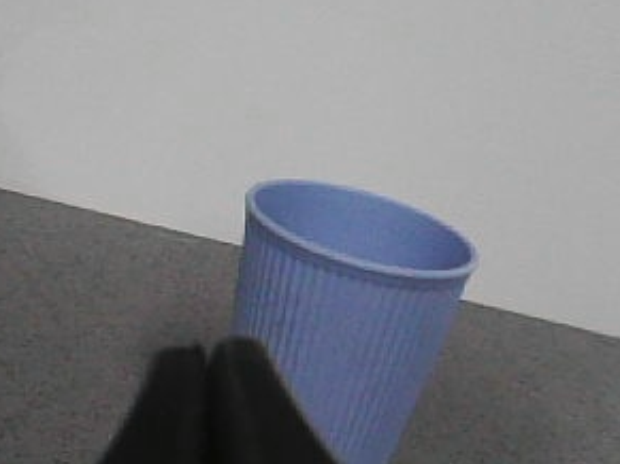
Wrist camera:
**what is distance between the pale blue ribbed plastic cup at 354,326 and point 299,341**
2.0 cm.

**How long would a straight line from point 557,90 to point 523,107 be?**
2.0 cm.

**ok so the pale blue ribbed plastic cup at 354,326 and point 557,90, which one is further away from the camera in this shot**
Point 557,90.

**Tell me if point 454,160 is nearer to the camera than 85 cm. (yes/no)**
Yes.

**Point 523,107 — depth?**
58.0 cm.

